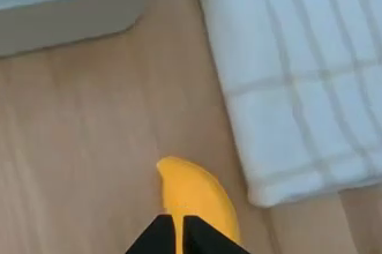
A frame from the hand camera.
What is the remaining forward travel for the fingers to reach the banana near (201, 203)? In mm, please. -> About 65 mm.
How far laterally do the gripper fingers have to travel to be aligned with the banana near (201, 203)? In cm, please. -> 1.5 cm right.
